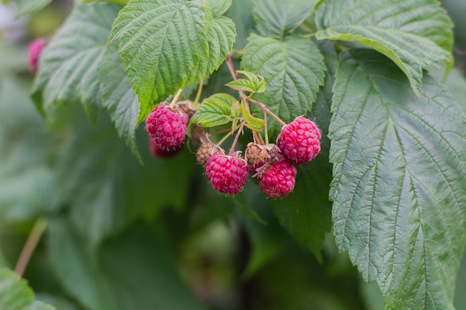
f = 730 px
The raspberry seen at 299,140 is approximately 0.7in in width.
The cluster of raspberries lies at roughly 12.0in from the camera.
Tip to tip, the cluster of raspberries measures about 2.7in.
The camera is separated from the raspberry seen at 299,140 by 11.8in.
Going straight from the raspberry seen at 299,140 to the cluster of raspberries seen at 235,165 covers 1.1in.
